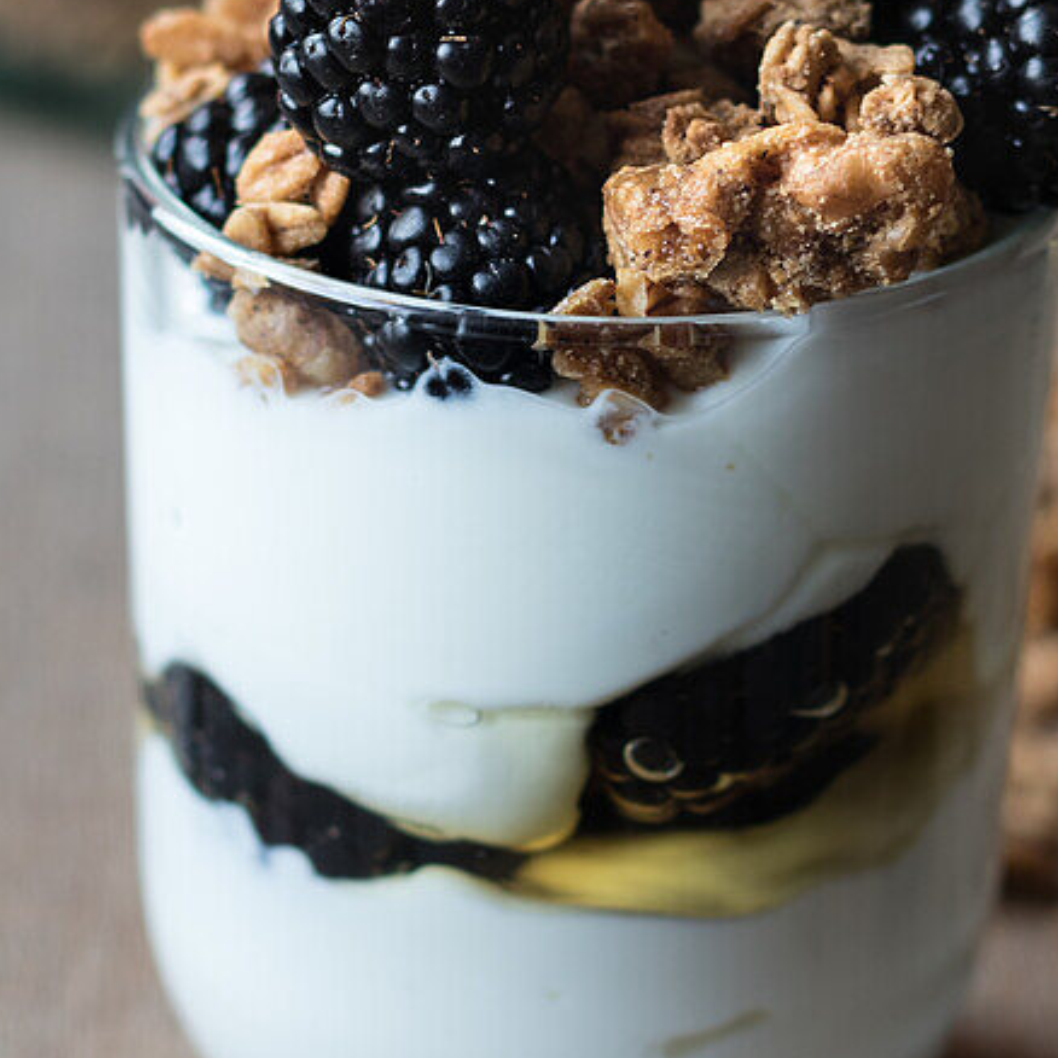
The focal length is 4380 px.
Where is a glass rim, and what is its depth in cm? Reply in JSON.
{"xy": [626, 329], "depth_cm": 33.2}
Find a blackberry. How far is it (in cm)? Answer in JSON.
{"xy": [769, 706], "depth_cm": 34.9}
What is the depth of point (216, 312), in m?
0.348
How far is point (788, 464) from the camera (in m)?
0.342
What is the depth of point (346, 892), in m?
0.364
